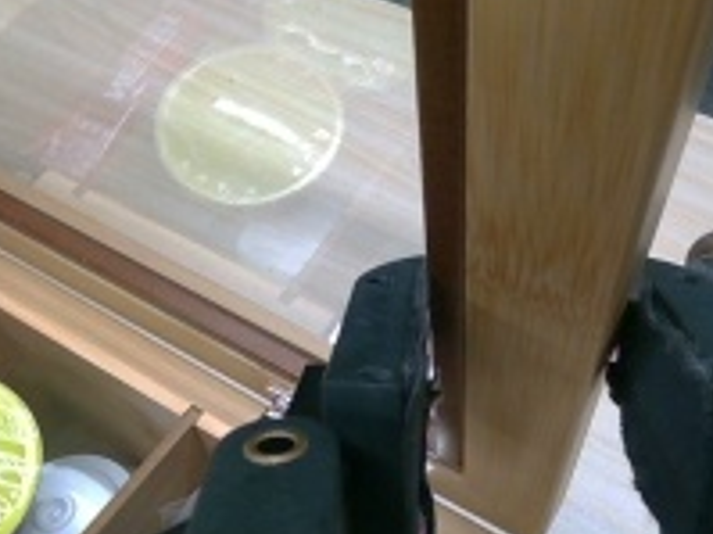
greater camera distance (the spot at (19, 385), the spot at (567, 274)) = the spot at (19, 385)
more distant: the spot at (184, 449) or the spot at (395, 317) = the spot at (184, 449)
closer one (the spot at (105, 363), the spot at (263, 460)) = the spot at (263, 460)
